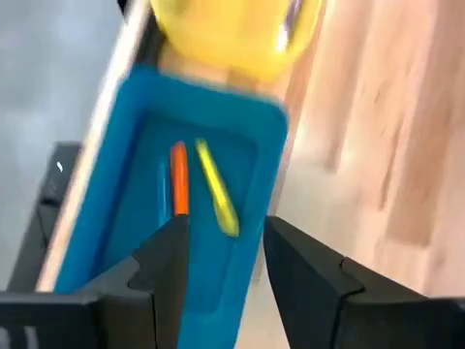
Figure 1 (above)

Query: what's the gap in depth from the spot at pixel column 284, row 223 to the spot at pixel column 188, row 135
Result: 7.5 in.
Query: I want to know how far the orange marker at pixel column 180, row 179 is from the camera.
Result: 10.9 in.
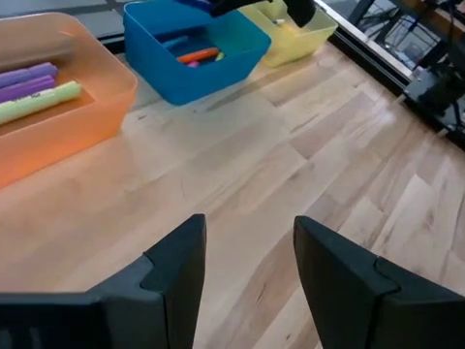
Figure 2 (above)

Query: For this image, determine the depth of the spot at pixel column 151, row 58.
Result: 14.8 in.
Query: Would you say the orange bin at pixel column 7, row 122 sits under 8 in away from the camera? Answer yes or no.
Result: No.
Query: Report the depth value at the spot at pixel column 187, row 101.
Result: 16.1 in.
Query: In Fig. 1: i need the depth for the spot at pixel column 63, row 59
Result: 46.5 in.
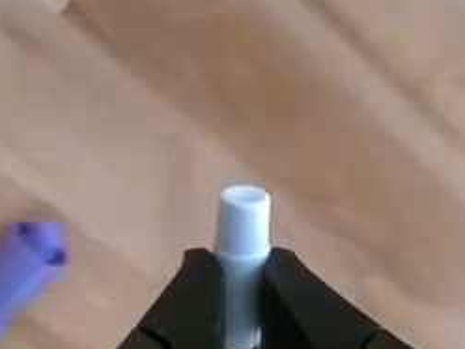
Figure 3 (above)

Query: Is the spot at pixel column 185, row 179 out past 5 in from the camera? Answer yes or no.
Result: Yes.
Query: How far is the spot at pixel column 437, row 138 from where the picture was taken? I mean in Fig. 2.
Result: 25.1 in.
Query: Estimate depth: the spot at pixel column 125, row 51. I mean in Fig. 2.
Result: 16.7 in.
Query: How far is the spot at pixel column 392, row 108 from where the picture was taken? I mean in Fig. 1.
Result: 12.1 in.
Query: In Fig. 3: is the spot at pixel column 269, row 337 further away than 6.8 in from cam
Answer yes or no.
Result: No.
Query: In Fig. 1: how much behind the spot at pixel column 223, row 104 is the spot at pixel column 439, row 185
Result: 1.9 in.
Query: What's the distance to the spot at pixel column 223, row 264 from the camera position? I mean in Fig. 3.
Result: 3.9 in.
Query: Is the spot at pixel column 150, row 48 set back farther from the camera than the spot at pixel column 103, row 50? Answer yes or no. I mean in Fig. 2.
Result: Yes.
